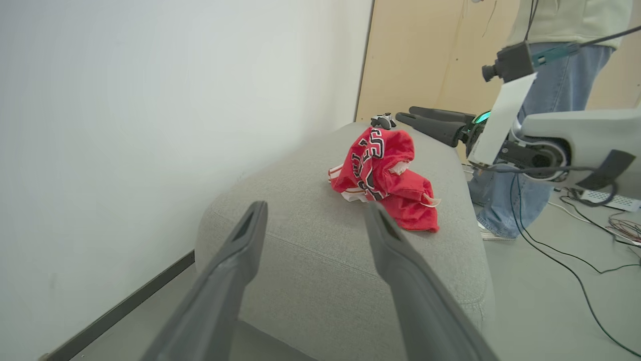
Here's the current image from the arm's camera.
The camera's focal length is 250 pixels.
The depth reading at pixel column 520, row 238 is 112.1 cm.
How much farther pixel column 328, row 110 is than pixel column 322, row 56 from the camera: 26.9 cm.
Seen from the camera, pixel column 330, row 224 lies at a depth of 44.2 cm.
